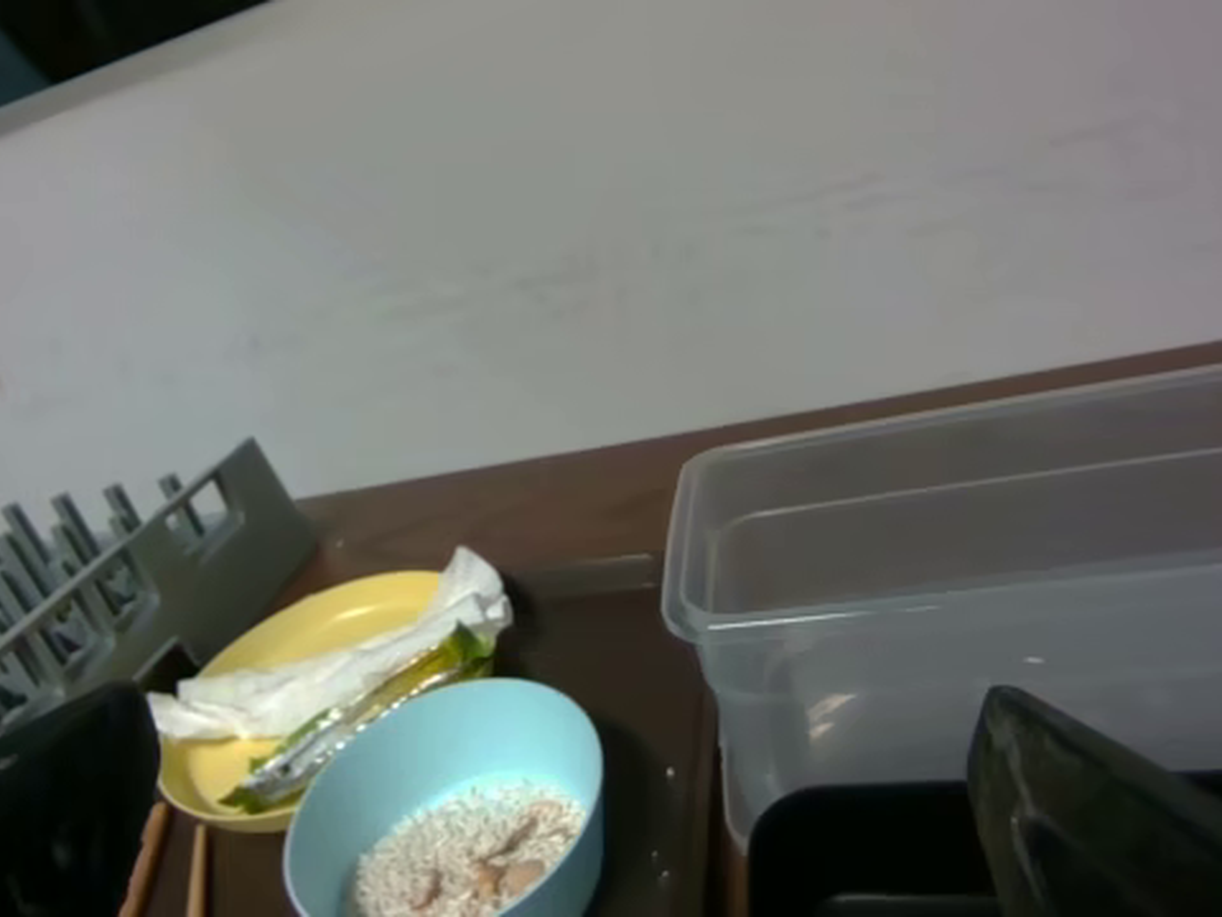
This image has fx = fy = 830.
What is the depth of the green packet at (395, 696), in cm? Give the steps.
Actual span ≈ 13.7 cm
Opposite edges: (229, 806), (487, 637)
Apparent span = √((487 − 229)² + (806 − 637)²) = 308 px
Depth = focal length × actual span / apparent span = 830 × 13.7 / 308 = 36.9 cm
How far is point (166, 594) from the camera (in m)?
0.50
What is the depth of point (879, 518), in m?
0.34
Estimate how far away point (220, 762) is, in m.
0.42
